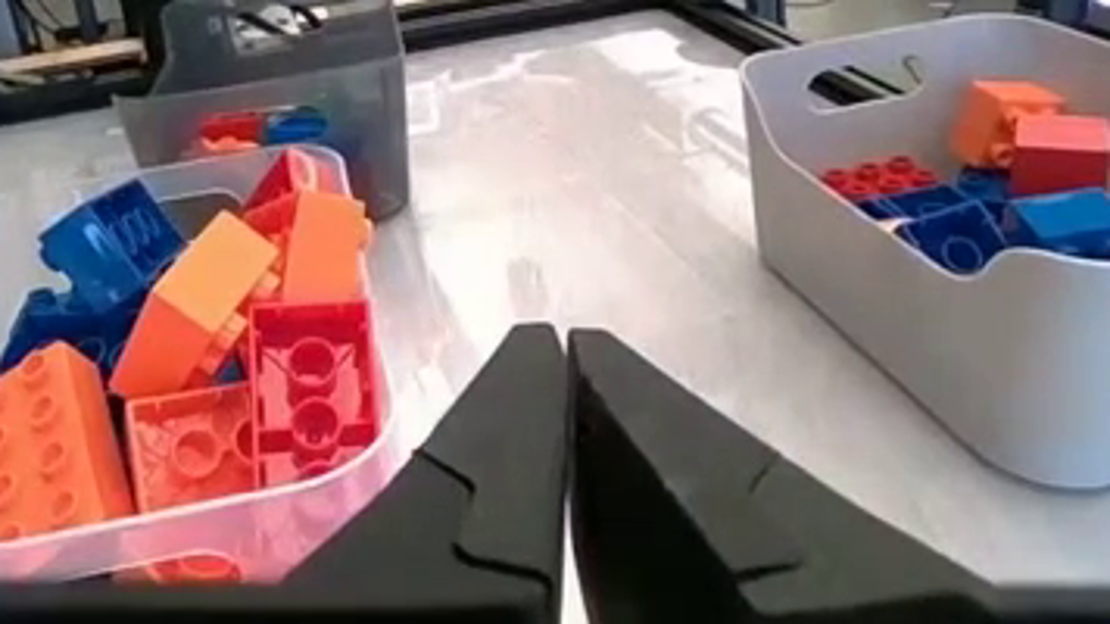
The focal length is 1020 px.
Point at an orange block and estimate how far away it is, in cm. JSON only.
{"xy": [999, 101], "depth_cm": 40.9}
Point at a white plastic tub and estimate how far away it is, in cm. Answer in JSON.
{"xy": [1039, 347], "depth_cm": 27.1}
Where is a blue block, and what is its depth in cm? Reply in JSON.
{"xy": [1074, 223], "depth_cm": 32.1}
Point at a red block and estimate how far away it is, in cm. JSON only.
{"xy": [1061, 160], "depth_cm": 36.0}
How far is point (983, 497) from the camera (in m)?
0.29
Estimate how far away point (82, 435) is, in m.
0.27
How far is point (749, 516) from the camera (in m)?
0.07
